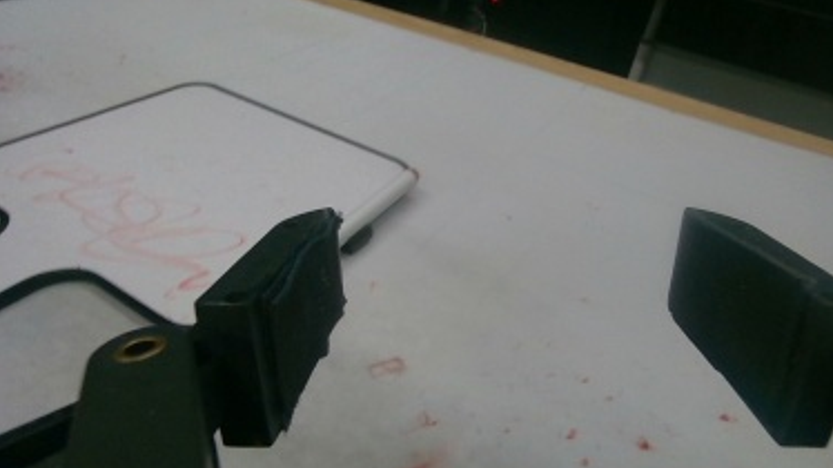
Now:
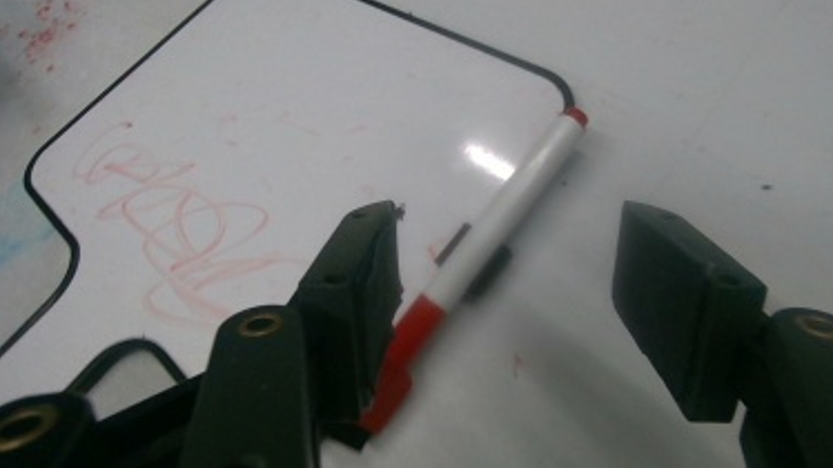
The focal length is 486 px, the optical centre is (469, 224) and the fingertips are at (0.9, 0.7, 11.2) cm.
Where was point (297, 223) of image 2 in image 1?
[225, 213]
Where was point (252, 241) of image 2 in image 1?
[187, 220]
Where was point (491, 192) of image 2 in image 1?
[358, 203]
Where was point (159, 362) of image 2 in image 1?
[89, 286]
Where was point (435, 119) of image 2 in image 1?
[324, 171]
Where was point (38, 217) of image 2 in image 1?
out of view
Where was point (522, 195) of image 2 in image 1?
[378, 205]
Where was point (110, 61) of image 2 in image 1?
[46, 115]
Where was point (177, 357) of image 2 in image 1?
[112, 280]
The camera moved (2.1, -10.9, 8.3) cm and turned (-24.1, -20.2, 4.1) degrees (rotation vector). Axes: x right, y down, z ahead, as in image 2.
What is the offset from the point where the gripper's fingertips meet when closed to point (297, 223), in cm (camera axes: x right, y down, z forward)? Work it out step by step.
Same point in image 1: (225, 213)
Lens distortion: small
With the camera's turn undone = (225, 213) rotated by (24.1, 20.2, -4.1) degrees = (396, 17)
Shift in y = 17 - 223 = -206 px
Pixels from centre = 17 - 224 = -207 px
Depth = (focal length · move down - pixels from centre · move ahead) / shift = (486 · (-10.9) - (-207) · 8.3) / (-206) = (-5297.4 - (-1718.1)) / (-206) = -3579.3 / (-206) = 17.4 cm
Right of the camera = (x - centre x) · depth / focal length = (297 - 469) · 17.4 / 486 = -6.2 cm
Down from the camera = (y - centre y) · depth / focal length = (223 - 224) · 17.4 / 486 = 0.0 cm
Offset = (right, down, depth) - fingertips = (-6.2, 0.0, 17.4) - (0.9, 0.7, 11.2) = (-7.1, -0.7, 6.2) cm
Between the fingers? no
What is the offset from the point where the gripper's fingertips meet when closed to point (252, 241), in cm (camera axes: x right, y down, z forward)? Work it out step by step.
Same point in image 1: (187, 220)
Lens distortion: small
With the camera's turn undone = (187, 220) rotated by (24.1, 20.2, -4.1) degrees = (365, 29)
Shift in y = 29 - 241 = -212 px
Pixels from centre = 29 - 224 = -195 px
Depth = (focal length · move down - pixels from centre · move ahead) / shift = (486 · (-10.9) - (-195) · 8.3) / (-212) = (-5297.4 - (-1618.5)) / (-212) = -3678.9 / (-212) = 17.4 cm
Right of the camera = (x - centre x) · depth / focal length = (252 - 469) · 17.4 / 486 = -7.8 cm
Down from the camera = (y - centre y) · depth / focal length = (241 - 224) · 17.4 / 486 = 0.6 cm
Offset = (right, down, depth) - fingertips = (-7.8, 0.6, 17.4) - (0.9, 0.7, 11.2) = (-8.7, -0.1, 6.2) cm
Between the fingers? no
